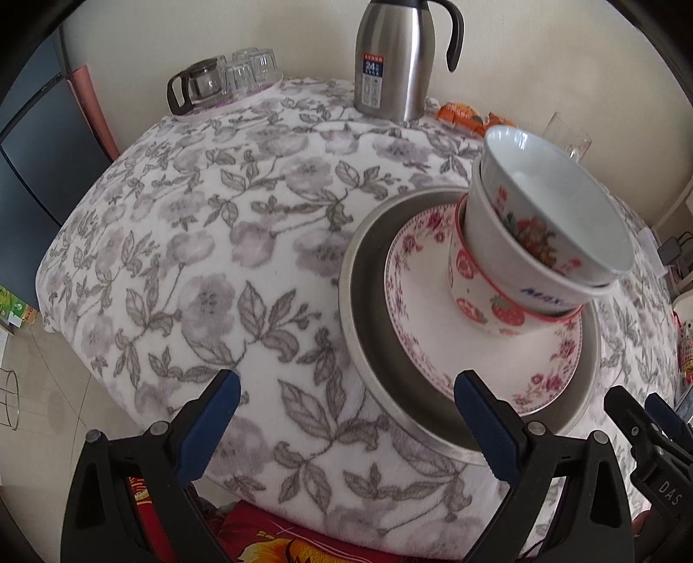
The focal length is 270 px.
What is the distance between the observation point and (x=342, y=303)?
16.7cm

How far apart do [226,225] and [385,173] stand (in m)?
0.200

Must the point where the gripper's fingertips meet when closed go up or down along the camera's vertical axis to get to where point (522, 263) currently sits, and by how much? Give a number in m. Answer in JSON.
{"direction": "up", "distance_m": 0.050}

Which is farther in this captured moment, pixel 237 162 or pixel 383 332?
pixel 237 162

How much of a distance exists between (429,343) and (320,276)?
0.115 m

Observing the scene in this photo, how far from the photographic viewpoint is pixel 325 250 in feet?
0.826

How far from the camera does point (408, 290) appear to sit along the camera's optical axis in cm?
19.4

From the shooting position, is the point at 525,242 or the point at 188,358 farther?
the point at 188,358

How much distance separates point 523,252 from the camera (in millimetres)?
99

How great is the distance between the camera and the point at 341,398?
195 millimetres

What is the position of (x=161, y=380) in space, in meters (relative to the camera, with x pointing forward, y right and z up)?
(0.194, -0.170, -0.076)

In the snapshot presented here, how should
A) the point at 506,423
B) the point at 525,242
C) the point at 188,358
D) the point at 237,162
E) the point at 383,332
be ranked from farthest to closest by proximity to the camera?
1. the point at 237,162
2. the point at 188,358
3. the point at 383,332
4. the point at 525,242
5. the point at 506,423

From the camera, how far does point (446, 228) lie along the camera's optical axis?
0.219 m

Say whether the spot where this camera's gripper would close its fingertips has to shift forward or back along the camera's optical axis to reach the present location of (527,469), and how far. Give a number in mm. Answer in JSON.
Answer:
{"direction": "back", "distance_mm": 83}

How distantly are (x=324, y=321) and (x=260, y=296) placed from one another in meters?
0.063

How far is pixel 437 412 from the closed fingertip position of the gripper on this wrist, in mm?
62

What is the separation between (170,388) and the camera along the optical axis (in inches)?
7.55

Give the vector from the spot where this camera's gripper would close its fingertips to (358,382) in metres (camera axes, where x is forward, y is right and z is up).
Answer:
(0.070, 0.011, -0.031)

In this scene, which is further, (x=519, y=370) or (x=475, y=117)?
(x=475, y=117)

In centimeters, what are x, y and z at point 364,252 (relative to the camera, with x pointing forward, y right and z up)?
(18.5, 1.4, 3.2)

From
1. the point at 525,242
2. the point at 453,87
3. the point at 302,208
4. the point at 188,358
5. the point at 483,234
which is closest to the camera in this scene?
the point at 525,242

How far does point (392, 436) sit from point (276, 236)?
0.213 m

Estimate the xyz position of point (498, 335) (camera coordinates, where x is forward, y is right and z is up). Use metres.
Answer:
(0.179, 0.117, -0.029)

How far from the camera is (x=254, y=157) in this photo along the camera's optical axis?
310 millimetres

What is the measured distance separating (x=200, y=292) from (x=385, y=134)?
0.328 m

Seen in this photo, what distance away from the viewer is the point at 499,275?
12.3 cm

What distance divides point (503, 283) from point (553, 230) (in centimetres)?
4.6
